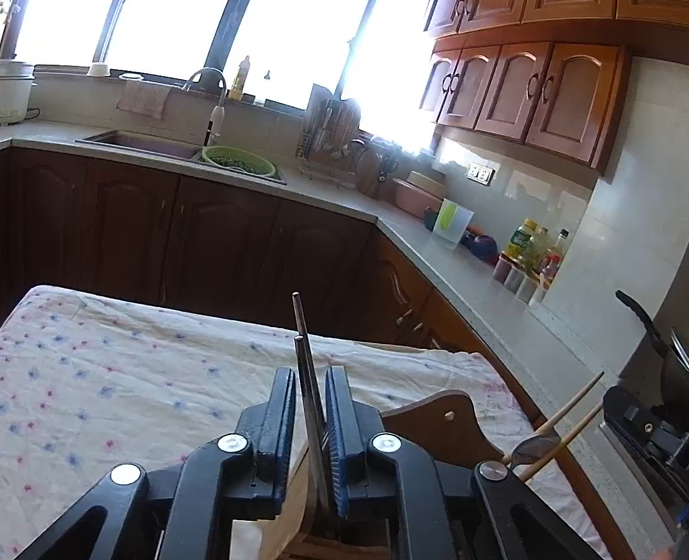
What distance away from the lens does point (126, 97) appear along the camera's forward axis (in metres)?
1.25

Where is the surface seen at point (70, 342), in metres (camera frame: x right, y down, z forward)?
(-0.313, 0.072, 0.309)

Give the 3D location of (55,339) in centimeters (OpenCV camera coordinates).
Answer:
(-33.1, 6.9, 29.9)

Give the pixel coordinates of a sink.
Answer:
(141, 140)

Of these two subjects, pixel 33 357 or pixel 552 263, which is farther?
pixel 552 263

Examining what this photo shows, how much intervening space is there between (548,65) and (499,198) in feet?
2.23

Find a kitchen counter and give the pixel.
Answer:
(493, 279)

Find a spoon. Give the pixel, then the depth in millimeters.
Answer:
[533, 450], 186 millimeters

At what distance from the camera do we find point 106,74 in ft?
4.00

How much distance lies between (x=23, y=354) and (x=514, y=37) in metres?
1.60

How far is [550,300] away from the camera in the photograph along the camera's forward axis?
0.90 m

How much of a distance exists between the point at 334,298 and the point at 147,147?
40.81 inches

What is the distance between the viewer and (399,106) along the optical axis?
1.82m

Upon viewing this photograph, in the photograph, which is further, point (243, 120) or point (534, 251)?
point (243, 120)

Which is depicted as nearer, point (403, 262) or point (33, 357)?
point (33, 357)

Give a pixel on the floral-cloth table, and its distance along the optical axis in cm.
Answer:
(95, 398), 26.7 cm

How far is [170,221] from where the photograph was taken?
3.597 ft

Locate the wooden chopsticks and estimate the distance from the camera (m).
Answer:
[567,408], 0.196 m

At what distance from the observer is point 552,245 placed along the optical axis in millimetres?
1136

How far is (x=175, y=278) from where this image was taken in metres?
1.20

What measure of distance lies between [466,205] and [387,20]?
45.19 inches

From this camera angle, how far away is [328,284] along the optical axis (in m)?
1.37

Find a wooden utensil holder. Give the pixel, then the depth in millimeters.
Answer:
[322, 557], 148 millimeters
